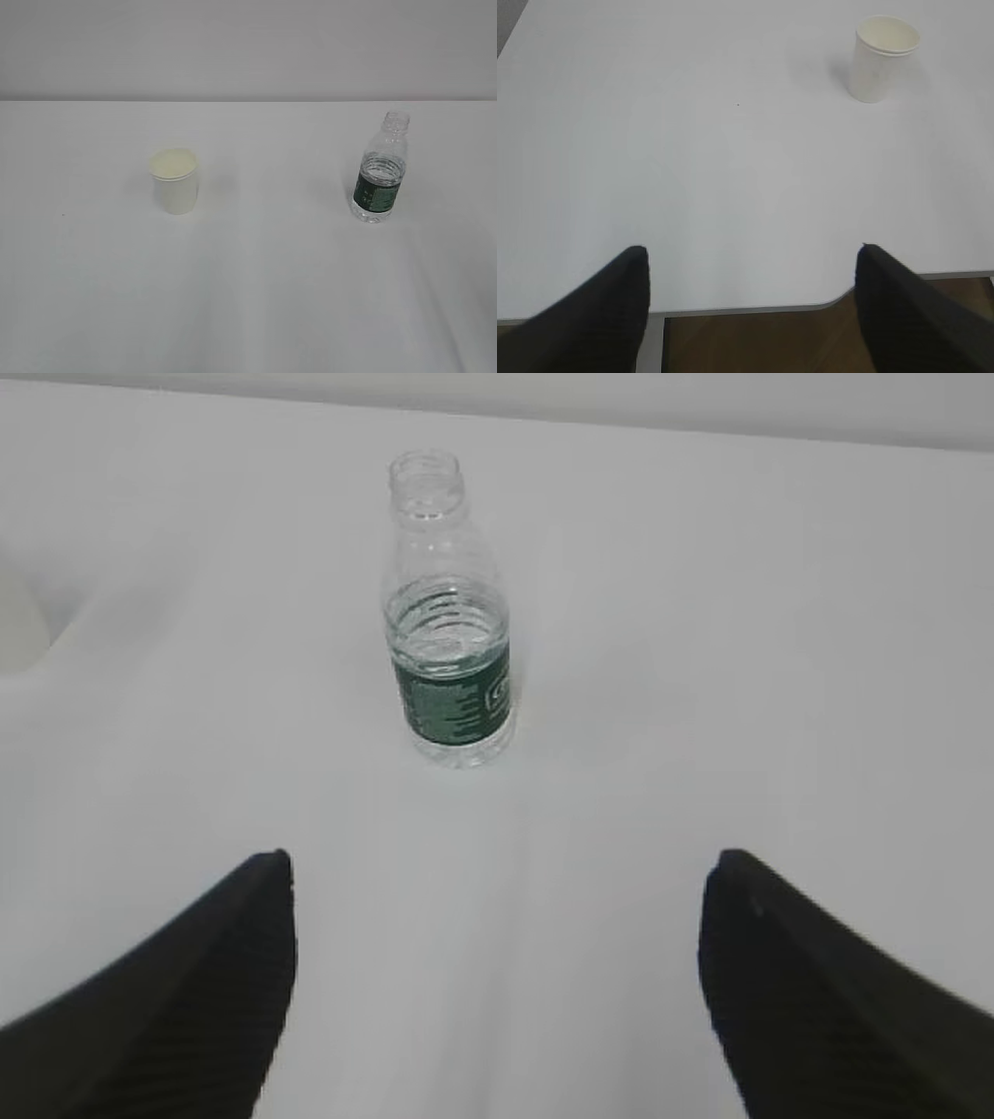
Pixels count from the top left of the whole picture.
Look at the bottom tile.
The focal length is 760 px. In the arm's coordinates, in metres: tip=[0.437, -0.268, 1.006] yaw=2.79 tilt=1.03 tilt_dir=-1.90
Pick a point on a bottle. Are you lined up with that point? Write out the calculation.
Bottle: pixel (447, 618)
Where the gripper would land if lowered straight down: (502, 1106)
Error right in the image ≈ -0.020 m
Error up in the image ≈ 0.186 m
Image right, in the arm's axes = (cos(yaw), sin(yaw)) = (cos(2.79), sin(2.79)) = (-0.939, 0.344)
Image up, in the arm's axes = (-sin(yaw), cos(yaw)) = (-0.344, -0.939)
Move = error right * image right + error up * image up = -0.020 * (-0.939, 0.344) + 0.186 * (-0.344, -0.939) = (-0.045, -0.182) m
Goal = tip + move = (0.437, -0.268) + (-0.045, -0.182) = (0.392, -0.450) m
Distance to move = sqrt((-0.045)^2 + (-0.182)^2) = 0.187 m
Lined up (within 0.02 m)? 0.187 >= 0.02, so no
